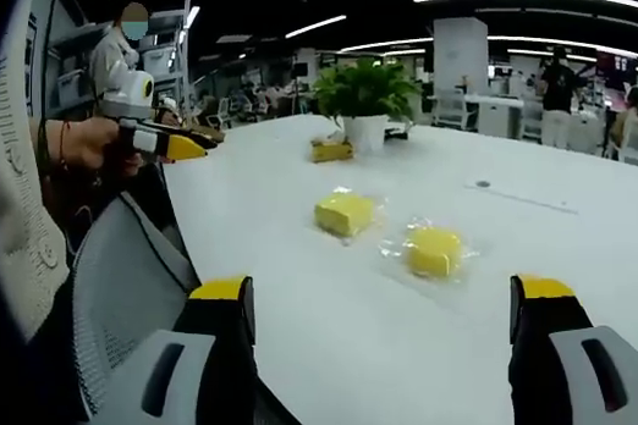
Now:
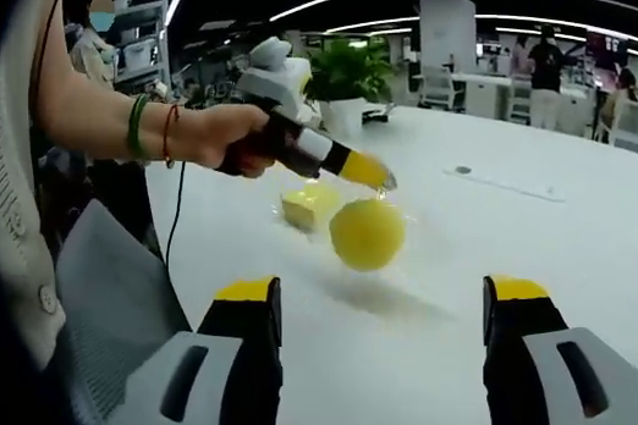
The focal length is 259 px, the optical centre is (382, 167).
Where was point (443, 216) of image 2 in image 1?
[466, 224]
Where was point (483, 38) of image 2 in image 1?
[495, 60]
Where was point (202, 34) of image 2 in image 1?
[218, 47]
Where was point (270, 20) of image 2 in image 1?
[286, 36]
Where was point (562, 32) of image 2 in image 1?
[573, 53]
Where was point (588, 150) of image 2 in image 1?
[600, 166]
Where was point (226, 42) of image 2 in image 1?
[241, 56]
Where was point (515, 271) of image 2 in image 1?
[538, 272]
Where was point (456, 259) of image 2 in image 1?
[482, 261]
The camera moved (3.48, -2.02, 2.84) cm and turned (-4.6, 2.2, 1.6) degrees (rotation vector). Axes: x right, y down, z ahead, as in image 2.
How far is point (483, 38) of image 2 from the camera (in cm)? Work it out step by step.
In image 1: (495, 60)
Lens distortion: too large to triangulate
Estimated depth ≈ 524.2 cm
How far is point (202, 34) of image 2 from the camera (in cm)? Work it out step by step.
In image 1: (218, 47)
Lens distortion: too large to triangulate
Estimated depth ≈ 424.2 cm
